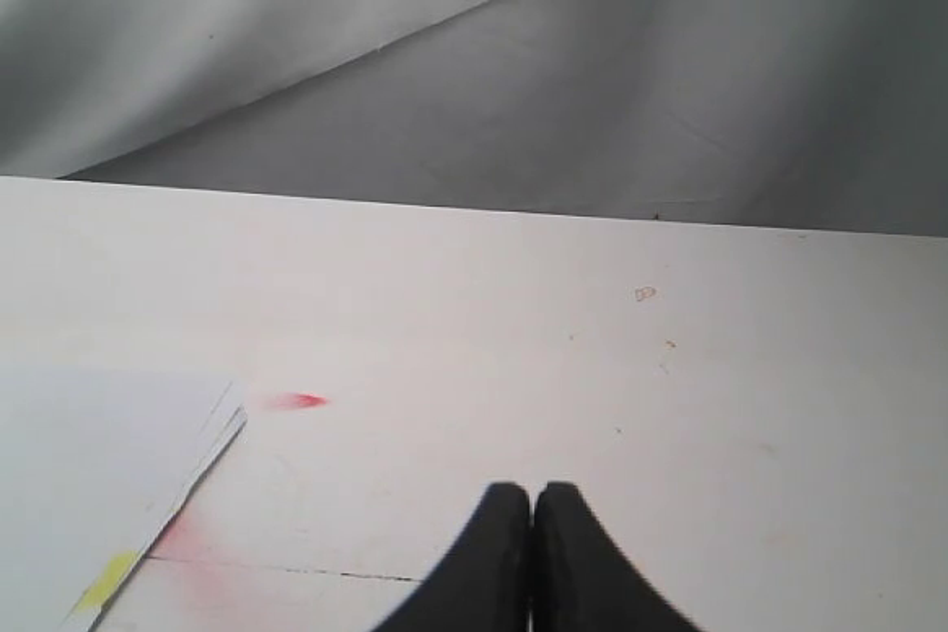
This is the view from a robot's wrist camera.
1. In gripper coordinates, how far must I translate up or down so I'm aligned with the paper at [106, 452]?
Down 0.107 m.
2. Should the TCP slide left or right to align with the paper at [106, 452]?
Left.
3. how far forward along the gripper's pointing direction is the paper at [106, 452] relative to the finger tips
0.256 m.
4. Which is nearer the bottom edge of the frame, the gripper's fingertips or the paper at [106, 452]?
The gripper's fingertips.
